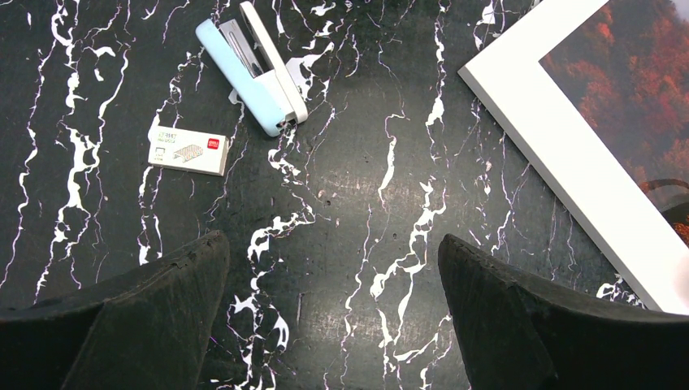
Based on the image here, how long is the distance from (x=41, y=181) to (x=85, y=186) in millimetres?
33

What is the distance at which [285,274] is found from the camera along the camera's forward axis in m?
0.292

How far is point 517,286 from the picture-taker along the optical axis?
8.8cm

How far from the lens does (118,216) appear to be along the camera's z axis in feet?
0.917

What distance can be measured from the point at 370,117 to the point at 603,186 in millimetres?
226

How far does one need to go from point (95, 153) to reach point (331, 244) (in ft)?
0.673

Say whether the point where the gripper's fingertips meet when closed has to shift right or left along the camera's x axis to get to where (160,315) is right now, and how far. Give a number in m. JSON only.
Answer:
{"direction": "left", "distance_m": 0.044}

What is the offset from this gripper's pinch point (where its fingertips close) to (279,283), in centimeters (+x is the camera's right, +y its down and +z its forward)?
(-4.6, 5.3, 14.2)

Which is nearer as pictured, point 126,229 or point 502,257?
point 126,229

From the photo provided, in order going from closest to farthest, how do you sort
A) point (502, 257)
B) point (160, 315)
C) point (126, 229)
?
1. point (160, 315)
2. point (126, 229)
3. point (502, 257)

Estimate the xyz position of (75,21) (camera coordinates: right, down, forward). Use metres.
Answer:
(-0.217, -0.146, 0.285)

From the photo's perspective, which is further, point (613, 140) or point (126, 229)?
point (613, 140)

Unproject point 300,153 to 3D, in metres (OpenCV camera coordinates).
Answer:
(-0.032, -0.039, 0.300)

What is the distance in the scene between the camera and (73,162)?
0.278 m

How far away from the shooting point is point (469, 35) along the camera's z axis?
0.325 meters

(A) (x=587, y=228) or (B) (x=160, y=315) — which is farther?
(A) (x=587, y=228)

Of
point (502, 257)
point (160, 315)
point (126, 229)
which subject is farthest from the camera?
point (502, 257)

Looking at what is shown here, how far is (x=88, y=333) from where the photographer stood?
66mm

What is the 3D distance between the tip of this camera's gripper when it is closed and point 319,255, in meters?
0.151

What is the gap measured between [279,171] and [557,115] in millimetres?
259

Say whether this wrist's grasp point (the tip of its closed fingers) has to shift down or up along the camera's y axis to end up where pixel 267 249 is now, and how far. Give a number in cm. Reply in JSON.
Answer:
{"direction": "down", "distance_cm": 2.4}

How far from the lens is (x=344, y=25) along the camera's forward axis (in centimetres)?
31.2

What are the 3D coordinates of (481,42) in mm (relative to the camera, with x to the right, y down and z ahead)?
(134, -146, 326)

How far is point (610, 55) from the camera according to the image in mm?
334

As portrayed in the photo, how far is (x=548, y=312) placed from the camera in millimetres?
72

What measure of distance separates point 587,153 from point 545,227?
80 mm

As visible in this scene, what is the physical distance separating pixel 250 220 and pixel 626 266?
336mm
